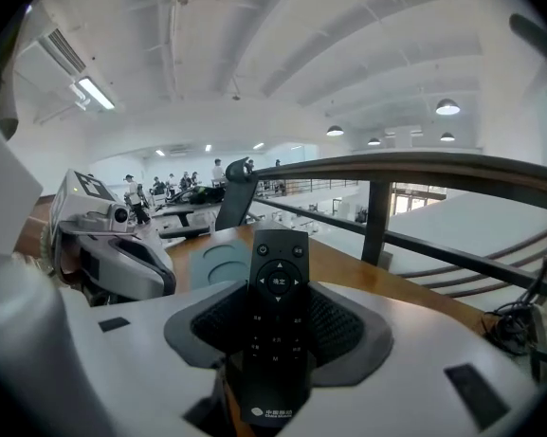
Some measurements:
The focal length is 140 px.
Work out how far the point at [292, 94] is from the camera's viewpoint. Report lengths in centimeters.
Estimated at 350.7 centimeters.

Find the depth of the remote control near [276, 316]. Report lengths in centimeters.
About 9.1 centimeters from the camera.

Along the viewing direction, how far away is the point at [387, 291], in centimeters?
Looks like 23.6 centimeters.

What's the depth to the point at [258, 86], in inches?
The depth is 122.8 inches.

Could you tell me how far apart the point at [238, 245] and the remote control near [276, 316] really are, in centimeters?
About 29.7 centimeters, straight-line.

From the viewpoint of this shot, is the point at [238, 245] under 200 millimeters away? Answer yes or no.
no

